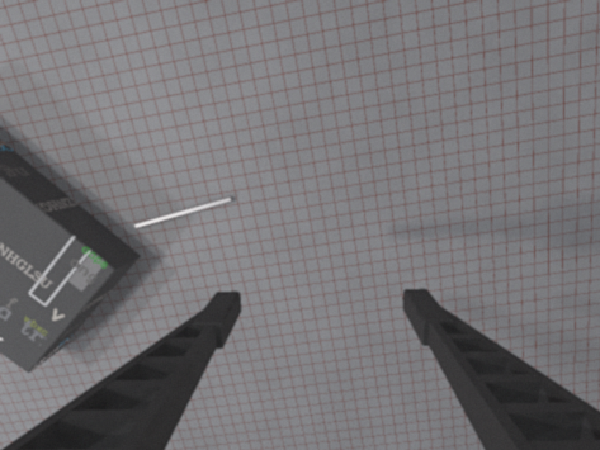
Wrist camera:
| wrist cam up-down from the gripper axis to the driver bit at (x=183, y=212) (mm; positive means down) | -19 |
| range to point (x=553, y=237) from gripper tips (mm) | 208 |
| forward TCP travel left to the driver bit at (x=183, y=212) (mm) | 121 |
| point (x=506, y=246) fingertip range (mm) | 182 |
| the driver bit at (x=183, y=212) side relative to gripper (left/right) | left |
